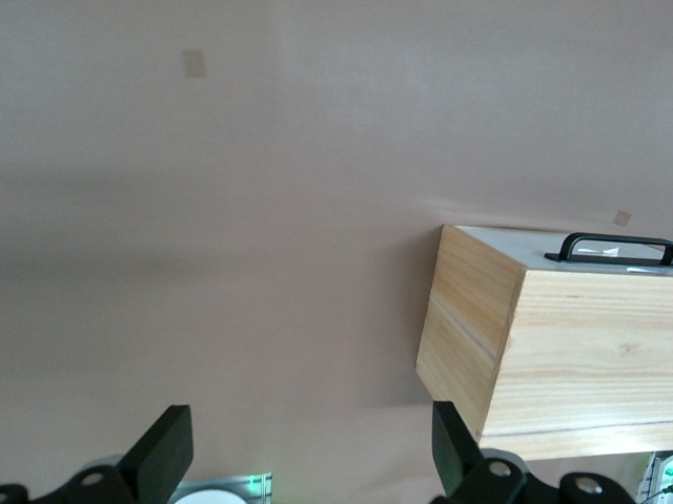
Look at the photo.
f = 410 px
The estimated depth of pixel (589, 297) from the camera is 44.7cm.
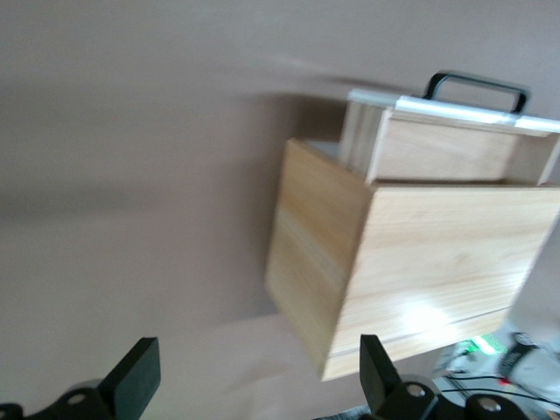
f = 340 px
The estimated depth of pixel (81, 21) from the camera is 34.1cm.
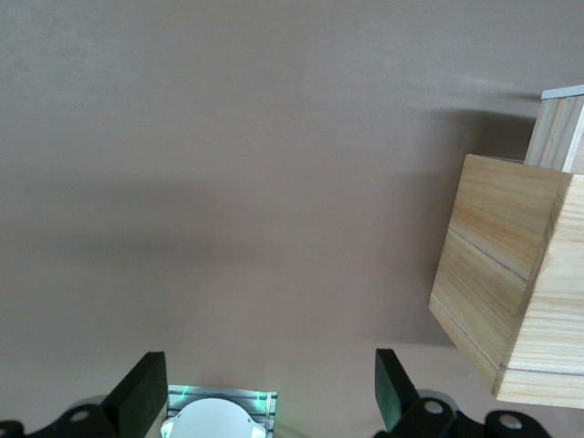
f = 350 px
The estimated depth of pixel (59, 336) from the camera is 58.5cm.
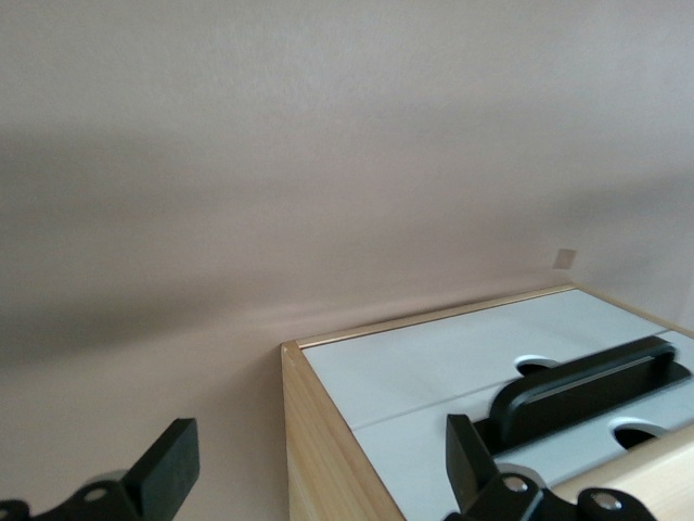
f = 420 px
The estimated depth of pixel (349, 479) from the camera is 22.5cm.
